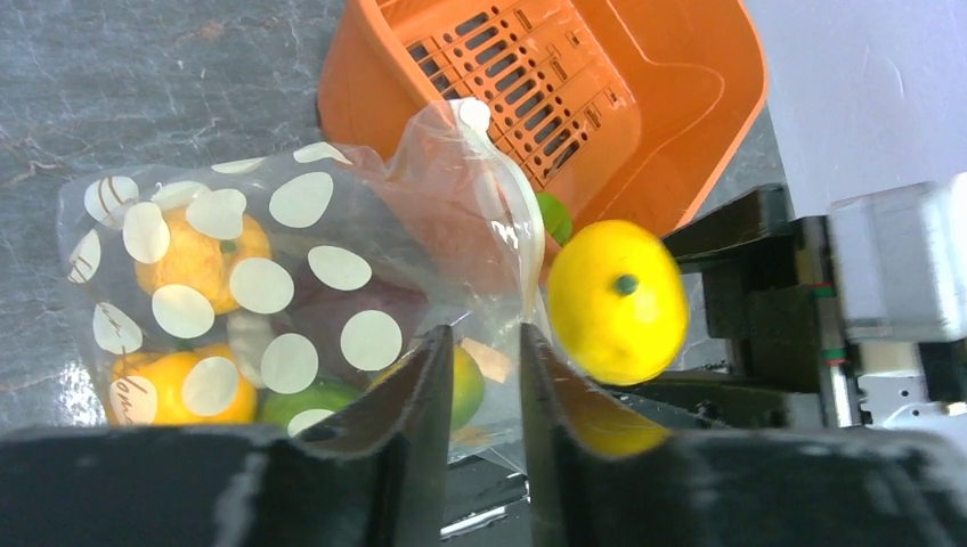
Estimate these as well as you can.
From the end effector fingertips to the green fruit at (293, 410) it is 0.132 meters.
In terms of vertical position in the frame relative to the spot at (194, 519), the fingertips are further up.
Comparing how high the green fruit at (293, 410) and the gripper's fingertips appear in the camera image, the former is lower.
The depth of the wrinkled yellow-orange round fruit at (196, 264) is 0.224 meters.
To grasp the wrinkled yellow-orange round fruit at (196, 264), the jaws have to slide left.
